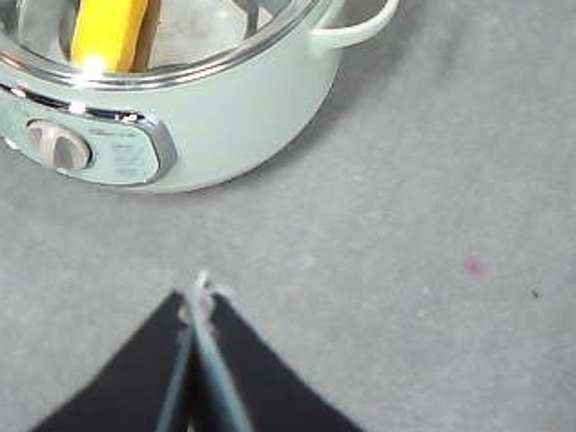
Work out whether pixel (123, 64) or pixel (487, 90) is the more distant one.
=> pixel (487, 90)
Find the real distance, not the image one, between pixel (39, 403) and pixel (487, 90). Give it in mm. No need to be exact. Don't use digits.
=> three hundred fifty-two millimetres
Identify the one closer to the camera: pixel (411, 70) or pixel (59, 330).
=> pixel (59, 330)
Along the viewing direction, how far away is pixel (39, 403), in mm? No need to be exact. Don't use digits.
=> four hundred seventy-two millimetres
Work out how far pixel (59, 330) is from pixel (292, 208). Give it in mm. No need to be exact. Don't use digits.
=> one hundred sixty-three millimetres
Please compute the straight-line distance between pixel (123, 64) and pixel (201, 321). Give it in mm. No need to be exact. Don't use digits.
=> three hundred ninety-three millimetres
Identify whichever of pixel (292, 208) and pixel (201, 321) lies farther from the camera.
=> pixel (292, 208)
